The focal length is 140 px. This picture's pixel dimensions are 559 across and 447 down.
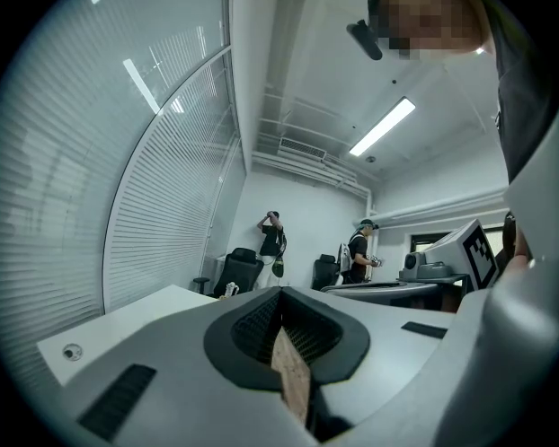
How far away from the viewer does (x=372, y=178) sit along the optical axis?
105.15 inches

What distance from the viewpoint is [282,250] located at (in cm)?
236.5

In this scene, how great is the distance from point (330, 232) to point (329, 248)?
0.37 meters

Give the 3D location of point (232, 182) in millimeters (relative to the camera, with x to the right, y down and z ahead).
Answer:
(-659, -572, 1782)

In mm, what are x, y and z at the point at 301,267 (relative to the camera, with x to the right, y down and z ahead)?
(461, 915, 2742)

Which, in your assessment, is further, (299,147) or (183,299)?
(299,147)

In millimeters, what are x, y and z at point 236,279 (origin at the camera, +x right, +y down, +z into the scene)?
(-507, 673, 1507)

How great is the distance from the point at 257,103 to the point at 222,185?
137.3 centimetres

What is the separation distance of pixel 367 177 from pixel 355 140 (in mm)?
1206

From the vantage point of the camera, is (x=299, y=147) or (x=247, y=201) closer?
(x=299, y=147)

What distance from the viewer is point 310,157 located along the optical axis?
2.38 meters

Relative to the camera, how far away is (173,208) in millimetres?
688

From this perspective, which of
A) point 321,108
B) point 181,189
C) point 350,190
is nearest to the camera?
point 181,189

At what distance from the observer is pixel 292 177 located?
9.749 feet

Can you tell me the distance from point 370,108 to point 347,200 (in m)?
2.14

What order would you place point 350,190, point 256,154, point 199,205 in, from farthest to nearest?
point 350,190 > point 256,154 > point 199,205

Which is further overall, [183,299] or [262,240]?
[262,240]

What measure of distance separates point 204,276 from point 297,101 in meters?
2.73

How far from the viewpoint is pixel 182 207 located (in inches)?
31.34

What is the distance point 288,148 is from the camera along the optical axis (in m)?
2.24

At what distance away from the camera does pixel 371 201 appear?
276.4 centimetres

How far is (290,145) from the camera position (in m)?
2.20

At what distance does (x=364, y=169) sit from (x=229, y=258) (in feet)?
11.20
